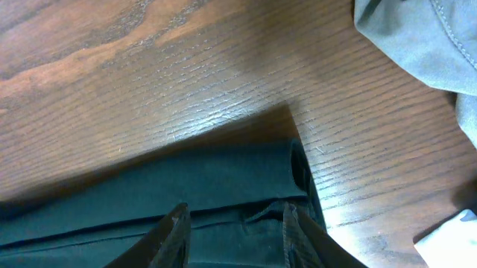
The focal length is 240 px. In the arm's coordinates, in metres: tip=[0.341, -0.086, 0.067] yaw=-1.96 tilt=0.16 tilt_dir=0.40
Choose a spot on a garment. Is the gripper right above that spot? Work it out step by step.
Garment: at (422, 30)
Going straight down, the gripper lands at: (248, 155)
Gap right in the picture ≈ 0.079 m
Gap up in the picture ≈ 0.073 m
Picture right, in the arm's axes = (cos(yaw), sin(yaw)) = (cos(-1.96), sin(-1.96)) = (-0.379, -0.925)
Picture up, in the arm's axes = (-sin(yaw), cos(yaw)) = (0.925, -0.379)
Move = gap right × picture right + gap up × picture up = 0.079 × (-0.379, -0.925) + 0.073 × (0.925, -0.379) = (0.038, -0.101) m
Target = tip + move = (0.341, -0.086) + (0.038, -0.101) = (0.379, -0.187) m
Length of the move = √(0.038² + (-0.101)²) = 0.108 m
Lined up (within 0.02 m)? 0.108 ≥ 0.02, so no
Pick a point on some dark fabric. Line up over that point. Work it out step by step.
Dark fabric: at (231, 181)
Going straight down, the gripper lands at: (248, 155)
Gap right in the picture ≈ -0.010 m
Gap up in the picture ≈ -0.017 m
Picture right, in the arm's axes = (cos(yaw), sin(yaw)) = (cos(-1.96), sin(-1.96)) = (-0.379, -0.925)
Picture up, in the arm's axes = (-sin(yaw), cos(yaw)) = (0.925, -0.379)
Move = gap right × picture right + gap up × picture up = -0.010 × (-0.379, -0.925) + (-0.017) × (0.925, -0.379) = (-0.012, 0.016) m
Target = tip + move = (0.341, -0.086) + (-0.012, 0.016) = (0.329, -0.070) m
Length of the move = √((-0.012)² + 0.016²) = 0.02000 m
Already lined up (within 0.02 m)? 0.02000 ≥ 0.02, so no
